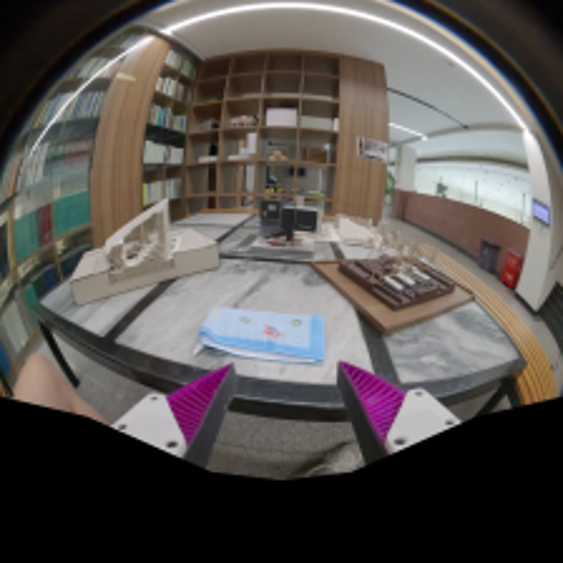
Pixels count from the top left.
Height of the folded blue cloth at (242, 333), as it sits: 26 mm
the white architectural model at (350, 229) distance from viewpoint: 1318 mm
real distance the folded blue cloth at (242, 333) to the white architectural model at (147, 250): 444 mm
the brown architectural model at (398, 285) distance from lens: 608 mm
